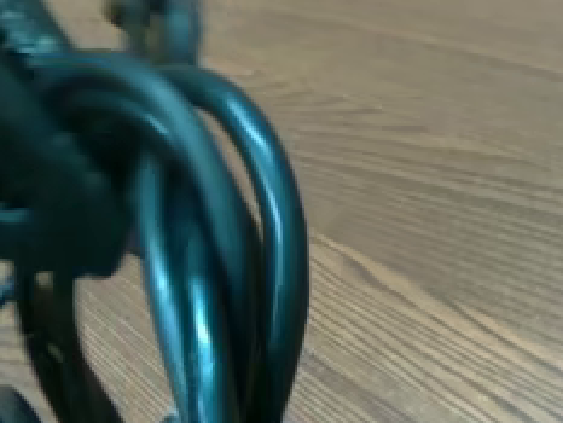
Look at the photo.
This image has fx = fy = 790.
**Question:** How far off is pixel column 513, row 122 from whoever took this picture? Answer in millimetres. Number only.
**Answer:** 542

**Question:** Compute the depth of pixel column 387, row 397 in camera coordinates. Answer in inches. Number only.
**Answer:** 16.3

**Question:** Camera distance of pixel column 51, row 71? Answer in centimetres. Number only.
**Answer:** 11.0

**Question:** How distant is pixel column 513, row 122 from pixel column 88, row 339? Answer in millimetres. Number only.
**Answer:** 319

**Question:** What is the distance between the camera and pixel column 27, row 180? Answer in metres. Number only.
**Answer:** 0.107

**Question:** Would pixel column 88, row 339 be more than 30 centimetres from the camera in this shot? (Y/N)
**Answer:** Y

